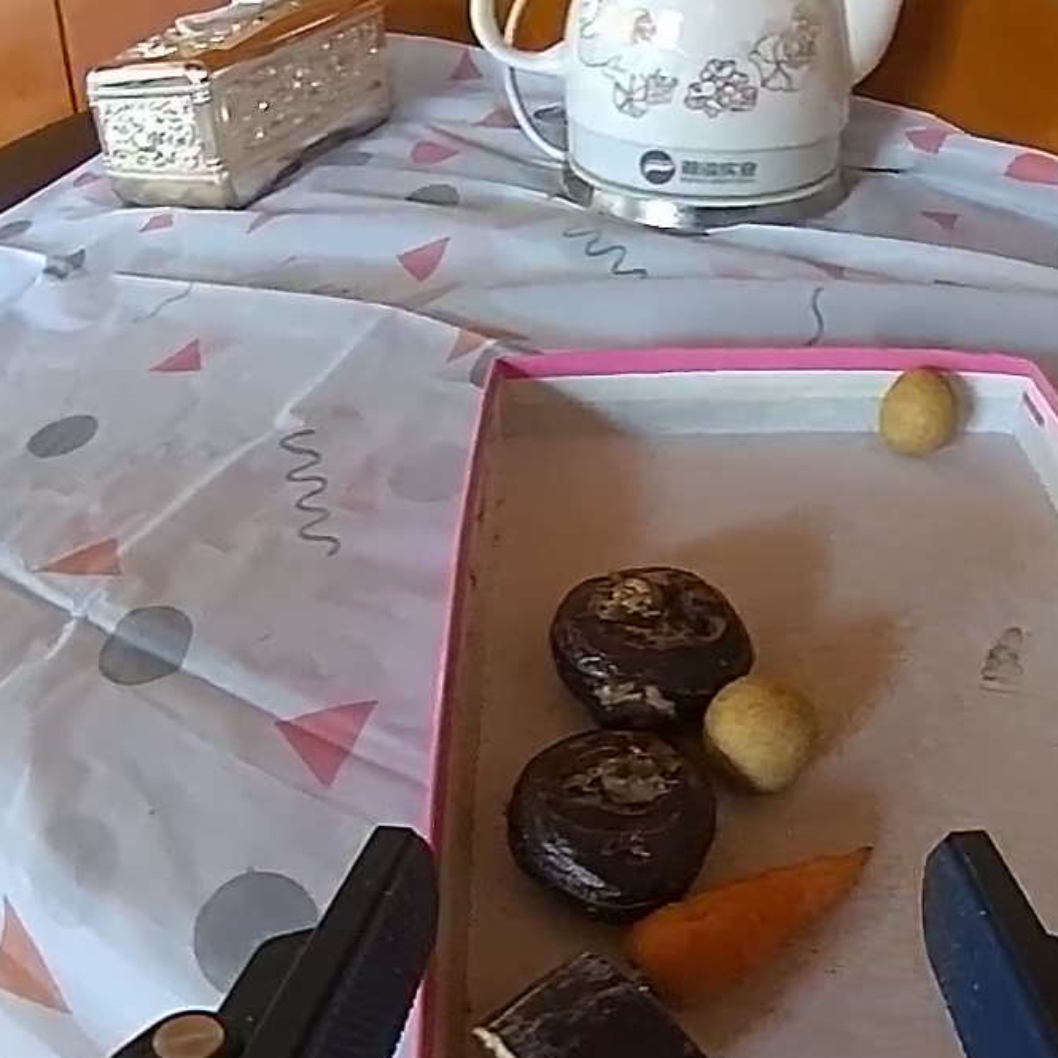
How broad is the yellowish ball @ (759, 724)?
Answer:
approx. 1.0 inches
Between the yellowish ball @ (759, 724) and the white teapot, which is nearer the lens?
Answer:
the yellowish ball
